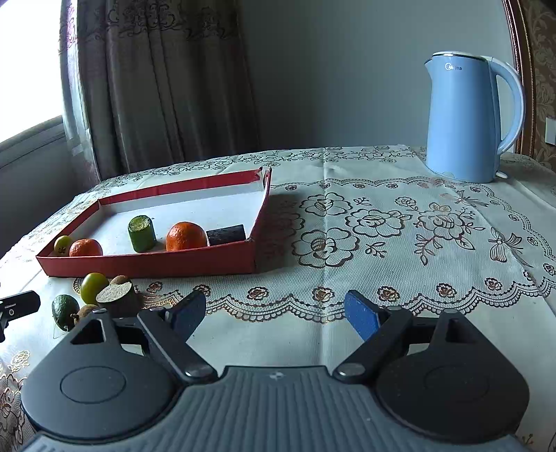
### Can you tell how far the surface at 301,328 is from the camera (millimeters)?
171 mm.

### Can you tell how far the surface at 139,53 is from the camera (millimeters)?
691 mm.

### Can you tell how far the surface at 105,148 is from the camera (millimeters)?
707 mm.

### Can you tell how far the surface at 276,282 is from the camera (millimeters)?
215 mm.

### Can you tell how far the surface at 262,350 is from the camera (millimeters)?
158 mm.

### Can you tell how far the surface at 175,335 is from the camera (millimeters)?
73 mm.

